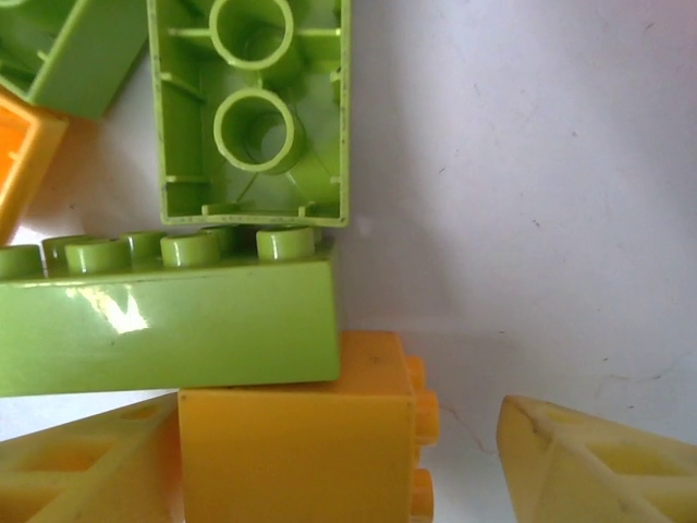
Give an estimate of the distance between pixel (463,165) and the orange brick located at (294,436). In cm, please. 6.4 cm
The orange brick located at (294,436) nearer to the lens than pixel (500,250)? Reply YES or NO. YES
Report the depth value at the upturned green brick located at (251,109). In cm, please. 7.8 cm
Need depth of pixel (463,165) from the camera. In cm, please. 9.2 cm
For the log: distance between the upturned green brick located at (251,109) and pixel (332,481)? In cm, please. 6.6 cm
